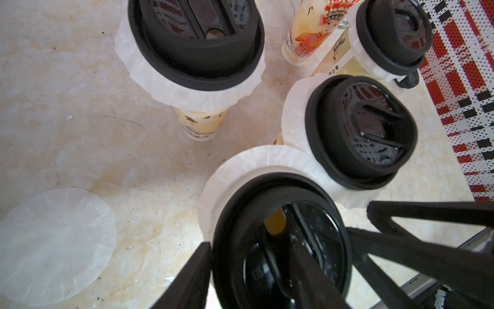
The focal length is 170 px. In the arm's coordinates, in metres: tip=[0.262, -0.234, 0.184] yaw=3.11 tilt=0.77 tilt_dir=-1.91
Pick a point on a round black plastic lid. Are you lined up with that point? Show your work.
Round black plastic lid: at (361, 127)
Going straight down, the gripper lands at: (249, 250)
Error right in the image ≈ 0.077 m
Error up in the image ≈ 0.070 m
Image right, in the arm's axes = (cos(yaw), sin(yaw)) = (cos(3.11), sin(3.11)) = (-1.000, 0.032)
Image up, in the arm's axes = (-sin(yaw), cos(yaw)) = (-0.032, -1.000)
Move = error right * image right + error up * image up = 0.077 * (-1.000, 0.032) + 0.070 * (-0.032, -1.000) = (-0.079, -0.068) m
Goal = tip + move = (0.262, -0.234) + (-0.079, -0.068) = (0.183, -0.302) m
Length of the move = sqrt((-0.079)^2 + (-0.068)^2) = 0.104 m
Lined up (within 0.02 m)? 0.104 >= 0.02, so no
